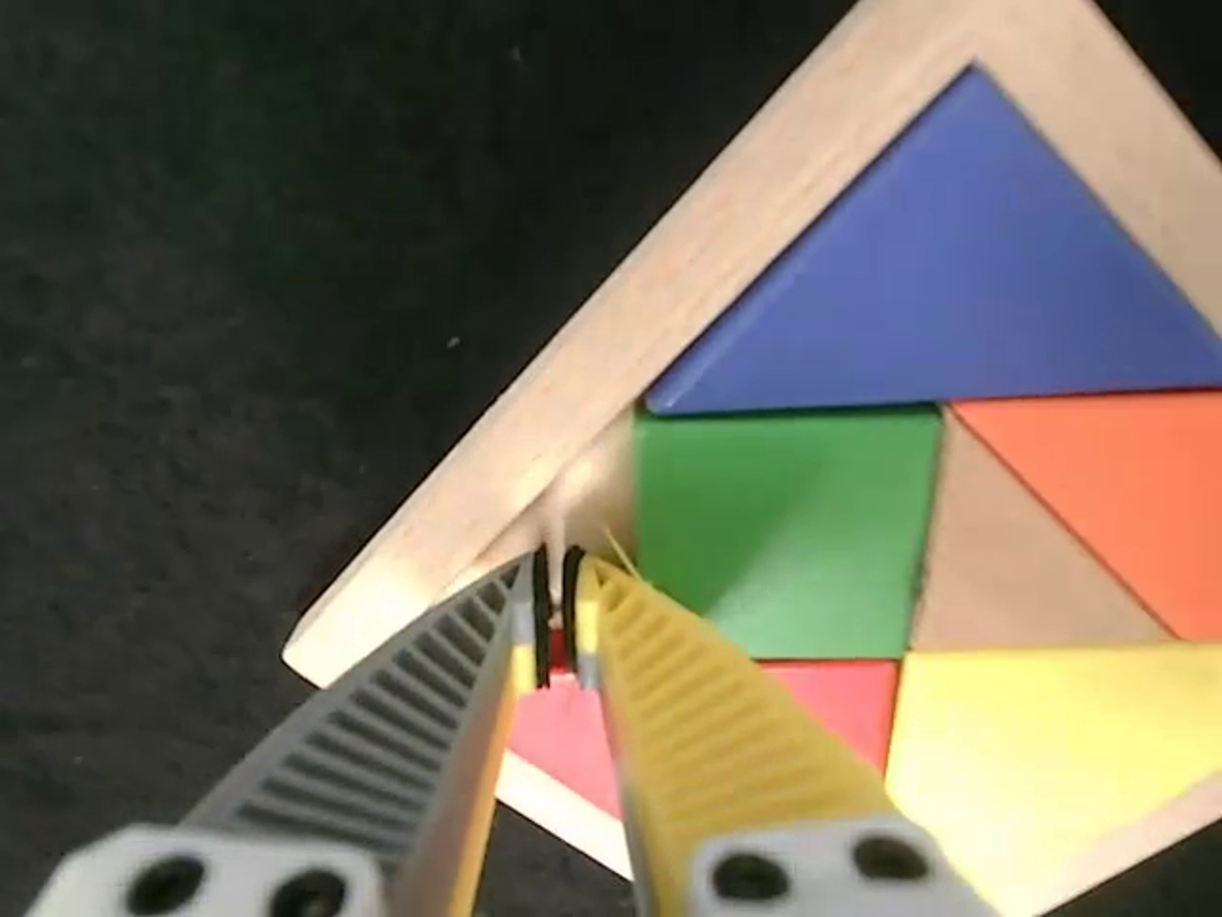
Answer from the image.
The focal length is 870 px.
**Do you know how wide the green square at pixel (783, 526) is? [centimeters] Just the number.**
4.1

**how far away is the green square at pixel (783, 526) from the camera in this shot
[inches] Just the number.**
4.9

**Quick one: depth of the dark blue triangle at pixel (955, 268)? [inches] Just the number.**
4.2

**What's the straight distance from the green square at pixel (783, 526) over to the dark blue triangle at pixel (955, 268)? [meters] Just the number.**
0.041

